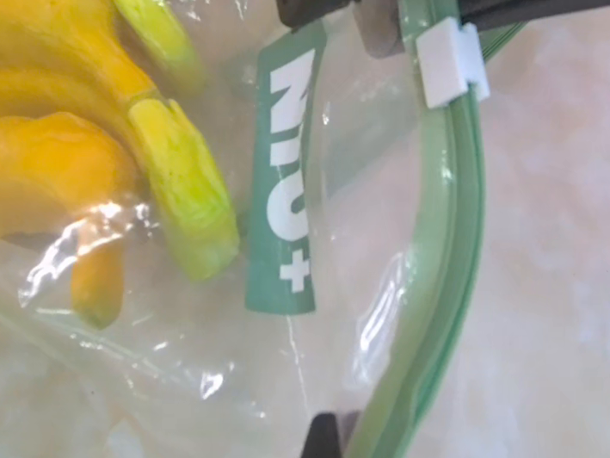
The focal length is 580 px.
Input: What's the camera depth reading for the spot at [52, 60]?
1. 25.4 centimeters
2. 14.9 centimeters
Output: 2
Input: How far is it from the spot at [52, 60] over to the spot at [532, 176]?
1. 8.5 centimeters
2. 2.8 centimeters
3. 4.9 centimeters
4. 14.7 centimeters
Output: 4
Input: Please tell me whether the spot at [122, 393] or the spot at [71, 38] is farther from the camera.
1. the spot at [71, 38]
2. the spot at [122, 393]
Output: 2
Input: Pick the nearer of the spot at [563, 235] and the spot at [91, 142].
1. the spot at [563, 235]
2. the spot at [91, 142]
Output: 2
